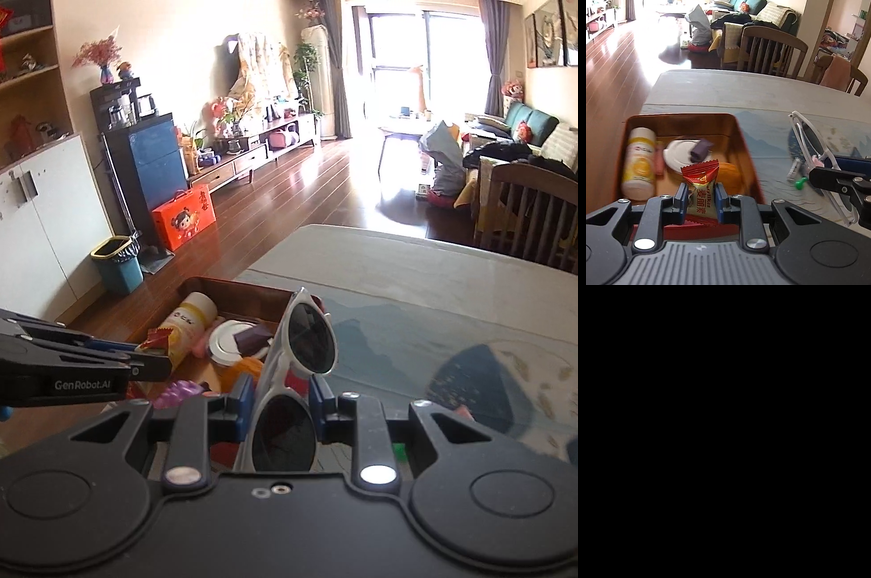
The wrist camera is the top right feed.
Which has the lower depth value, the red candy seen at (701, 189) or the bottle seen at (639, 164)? The red candy.
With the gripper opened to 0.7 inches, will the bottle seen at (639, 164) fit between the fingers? No.
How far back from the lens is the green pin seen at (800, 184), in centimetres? Roughly 29.8 centimetres.
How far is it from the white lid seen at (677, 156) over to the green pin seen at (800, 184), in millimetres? Roughly 217 millimetres.
